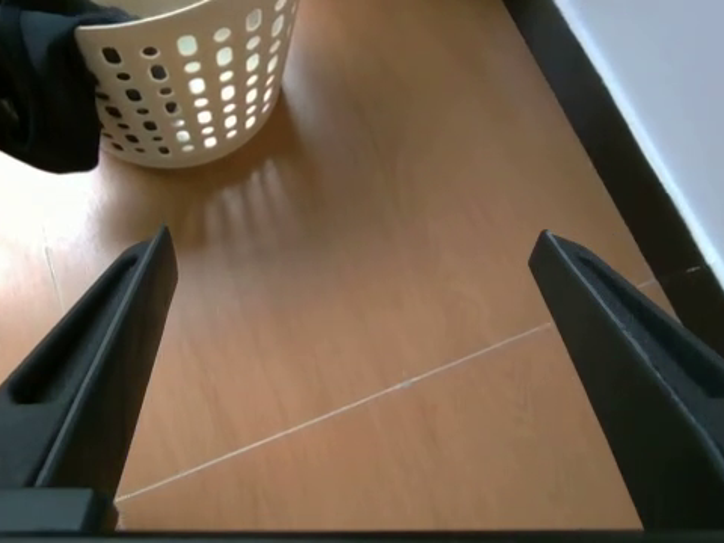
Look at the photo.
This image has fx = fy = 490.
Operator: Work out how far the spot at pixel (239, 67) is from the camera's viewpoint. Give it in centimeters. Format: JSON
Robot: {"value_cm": 51.6}
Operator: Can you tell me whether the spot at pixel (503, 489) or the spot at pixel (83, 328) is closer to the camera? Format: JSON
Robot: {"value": "spot at pixel (83, 328)"}
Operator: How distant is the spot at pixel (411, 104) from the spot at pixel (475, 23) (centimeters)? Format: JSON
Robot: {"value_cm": 20.2}
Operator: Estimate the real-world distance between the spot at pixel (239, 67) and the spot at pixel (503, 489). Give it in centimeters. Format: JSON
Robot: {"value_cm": 63.2}
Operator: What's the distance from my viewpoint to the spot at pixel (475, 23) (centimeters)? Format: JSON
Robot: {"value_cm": 84.8}
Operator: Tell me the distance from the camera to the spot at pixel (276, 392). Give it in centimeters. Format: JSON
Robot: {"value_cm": 65.8}
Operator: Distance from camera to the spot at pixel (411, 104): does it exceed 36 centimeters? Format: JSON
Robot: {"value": true}
